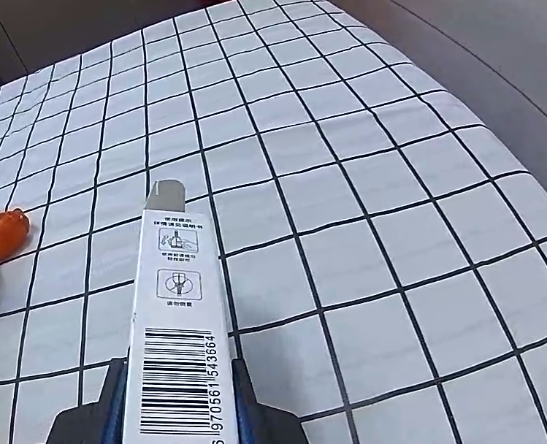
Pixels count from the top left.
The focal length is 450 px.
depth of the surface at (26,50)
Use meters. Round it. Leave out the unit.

1.04

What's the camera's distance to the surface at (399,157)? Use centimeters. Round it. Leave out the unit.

26

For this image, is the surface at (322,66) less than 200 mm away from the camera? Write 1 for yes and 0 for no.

0

